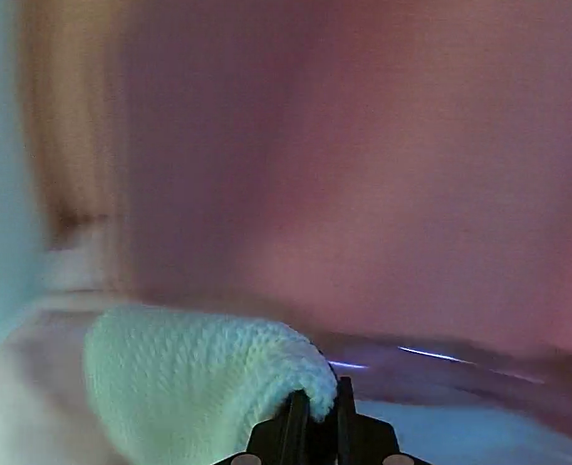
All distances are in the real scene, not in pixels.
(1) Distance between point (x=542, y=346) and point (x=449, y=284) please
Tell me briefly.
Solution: Estimated: 4.7 inches.
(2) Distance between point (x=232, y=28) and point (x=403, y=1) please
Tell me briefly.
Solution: Estimated: 4.4 inches.
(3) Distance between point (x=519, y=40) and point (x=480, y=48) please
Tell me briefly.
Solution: Estimated: 1.0 inches.
